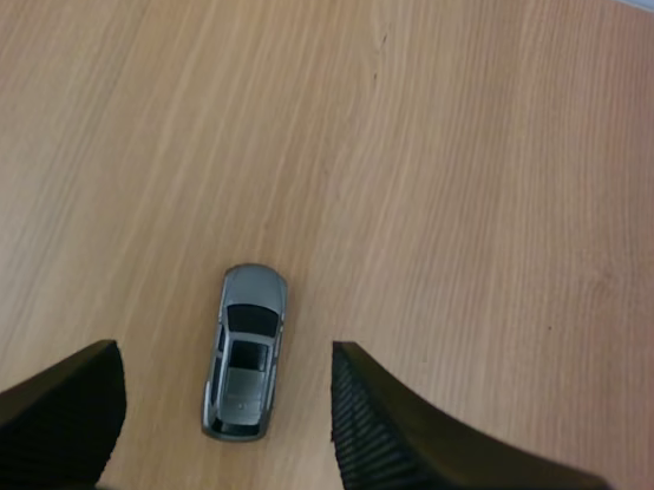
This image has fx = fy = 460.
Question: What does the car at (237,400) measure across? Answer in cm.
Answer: I'd estimate 2.5 cm.

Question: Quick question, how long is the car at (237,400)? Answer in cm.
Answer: 6.6 cm end to end.

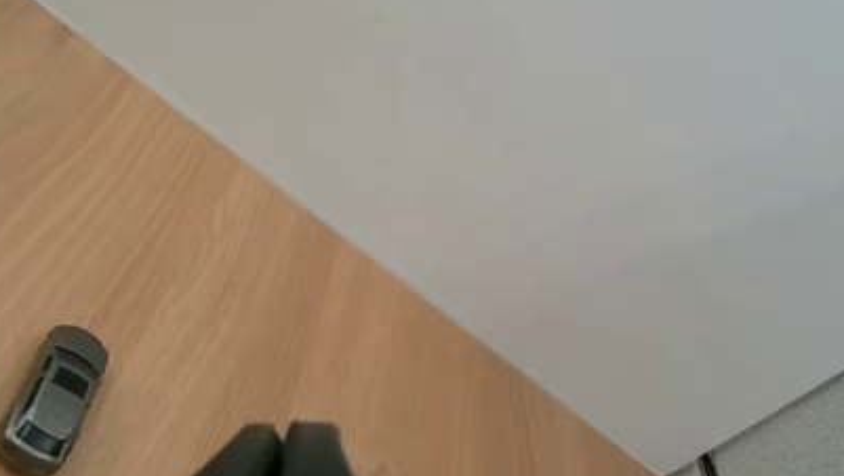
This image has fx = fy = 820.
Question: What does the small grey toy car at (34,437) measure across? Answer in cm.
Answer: I'd estimate 2.4 cm.

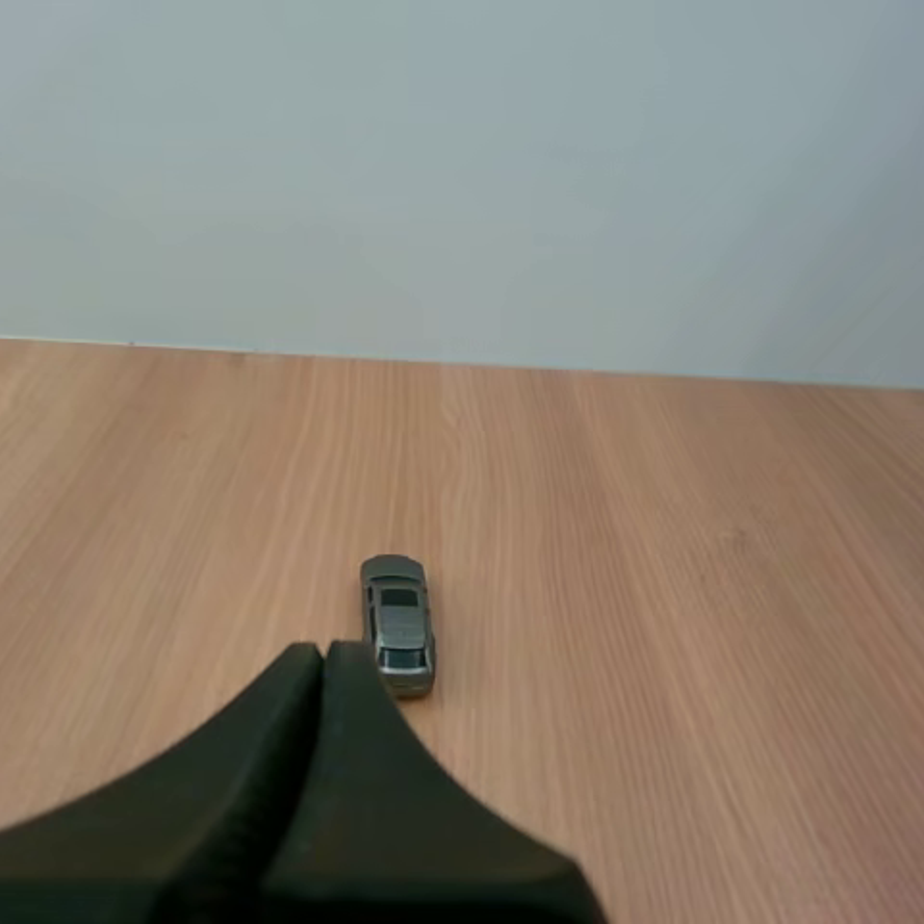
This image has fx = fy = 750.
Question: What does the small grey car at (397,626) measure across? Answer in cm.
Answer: I'd estimate 2.5 cm.

